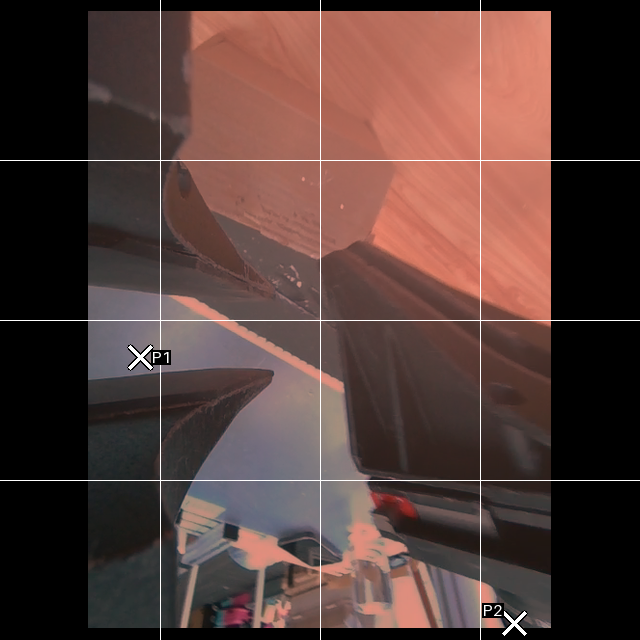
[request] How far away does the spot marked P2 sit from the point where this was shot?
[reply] 12.2 centimetres
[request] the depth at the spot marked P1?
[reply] 43.3 centimetres
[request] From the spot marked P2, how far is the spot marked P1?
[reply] 40.1 centimetres
